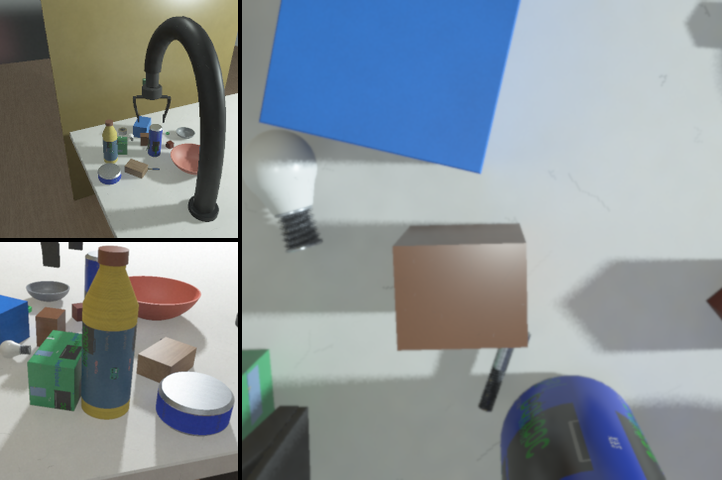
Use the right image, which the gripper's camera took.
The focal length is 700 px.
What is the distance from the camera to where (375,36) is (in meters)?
0.195

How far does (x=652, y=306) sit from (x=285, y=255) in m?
0.140

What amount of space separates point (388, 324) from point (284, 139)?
7.9cm

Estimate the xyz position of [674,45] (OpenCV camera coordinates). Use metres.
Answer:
(0.069, -0.070, 0.252)

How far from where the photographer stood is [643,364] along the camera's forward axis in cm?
27.0

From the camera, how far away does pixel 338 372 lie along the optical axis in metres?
0.272

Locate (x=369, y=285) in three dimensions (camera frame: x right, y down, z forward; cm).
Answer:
(-4.2, 1.7, 26.7)

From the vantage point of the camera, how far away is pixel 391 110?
19.8 centimetres

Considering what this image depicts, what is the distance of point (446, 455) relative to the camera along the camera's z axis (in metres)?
0.276

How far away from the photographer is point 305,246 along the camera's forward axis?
245mm

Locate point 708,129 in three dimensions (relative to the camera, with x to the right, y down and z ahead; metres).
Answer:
(0.083, -0.041, 0.257)

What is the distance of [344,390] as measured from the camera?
0.273 meters

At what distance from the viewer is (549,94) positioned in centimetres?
25.5

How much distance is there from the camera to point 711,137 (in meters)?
0.257
